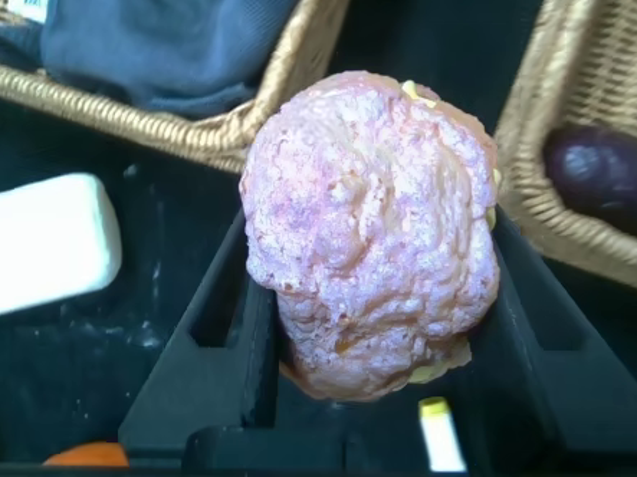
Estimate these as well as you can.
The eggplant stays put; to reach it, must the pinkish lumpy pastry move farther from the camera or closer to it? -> Farther
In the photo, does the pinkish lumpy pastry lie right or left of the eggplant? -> Left
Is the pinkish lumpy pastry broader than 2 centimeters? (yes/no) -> Yes
